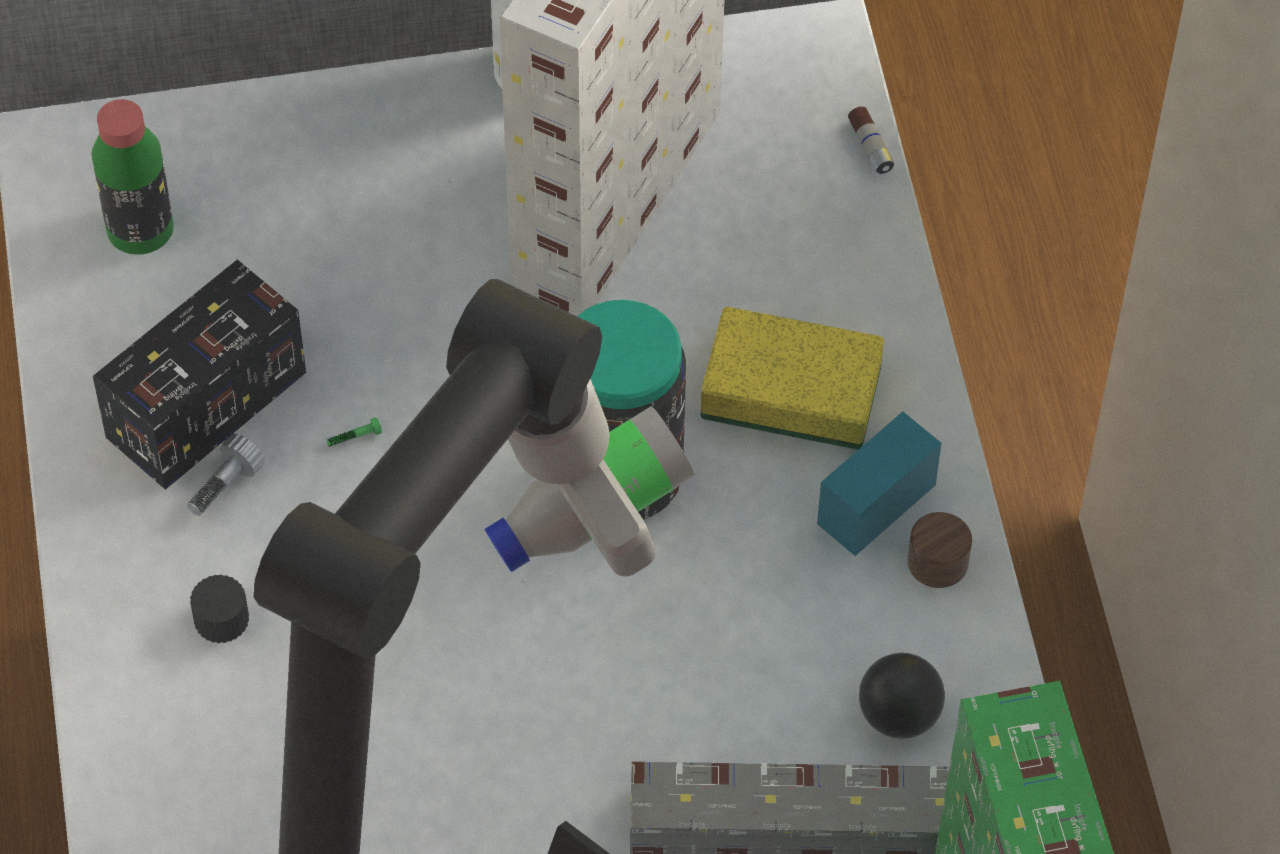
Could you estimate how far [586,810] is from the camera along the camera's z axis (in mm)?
2296

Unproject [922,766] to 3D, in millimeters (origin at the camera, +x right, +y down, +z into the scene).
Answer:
(172, 206, 2270)

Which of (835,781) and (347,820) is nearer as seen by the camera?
(347,820)

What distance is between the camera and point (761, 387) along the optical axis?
242.3 centimetres

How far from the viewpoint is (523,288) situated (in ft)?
8.157

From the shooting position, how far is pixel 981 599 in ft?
7.801

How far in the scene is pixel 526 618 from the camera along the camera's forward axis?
236.8 centimetres

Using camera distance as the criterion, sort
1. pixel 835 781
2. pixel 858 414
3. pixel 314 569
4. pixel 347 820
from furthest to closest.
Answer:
pixel 858 414 → pixel 835 781 → pixel 347 820 → pixel 314 569

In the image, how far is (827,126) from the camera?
257.9cm

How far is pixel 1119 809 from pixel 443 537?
99.0 cm

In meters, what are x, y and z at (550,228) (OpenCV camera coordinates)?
(-0.058, -0.128, 2.411)

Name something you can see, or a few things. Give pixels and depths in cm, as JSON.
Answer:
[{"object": "box", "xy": [200, 373], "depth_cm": 237.6}]

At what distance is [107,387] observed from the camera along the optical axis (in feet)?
7.777

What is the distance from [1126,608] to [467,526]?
96.6 cm

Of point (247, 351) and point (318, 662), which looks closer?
point (318, 662)

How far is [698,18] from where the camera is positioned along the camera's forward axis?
244.2 centimetres

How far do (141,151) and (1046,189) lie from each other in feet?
4.310

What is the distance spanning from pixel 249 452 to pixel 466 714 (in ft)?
0.748
